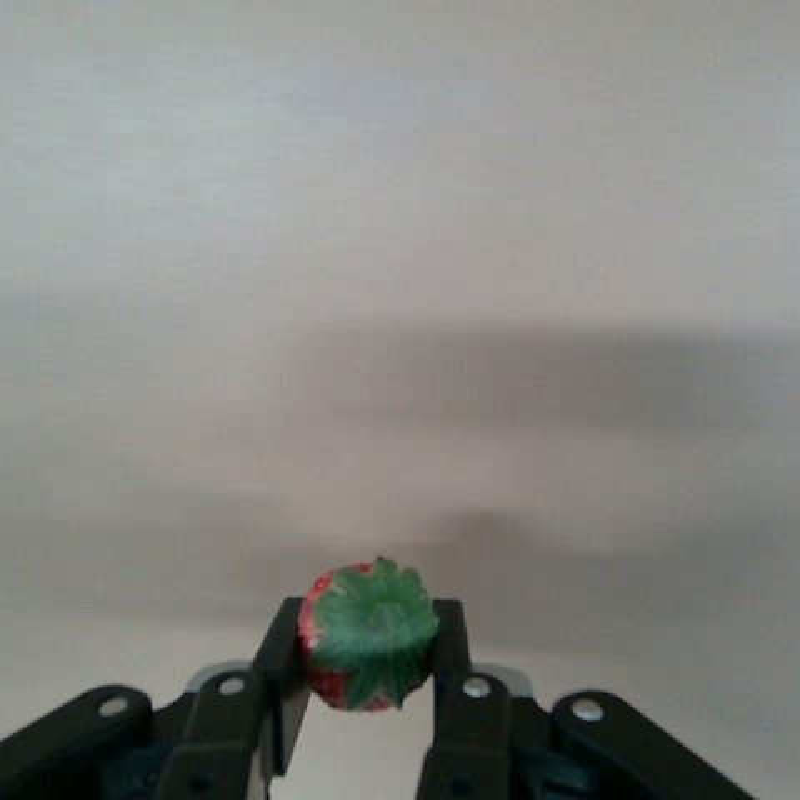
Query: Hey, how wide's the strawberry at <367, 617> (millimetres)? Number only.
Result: 28
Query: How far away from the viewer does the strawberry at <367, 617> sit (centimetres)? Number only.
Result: 13.2
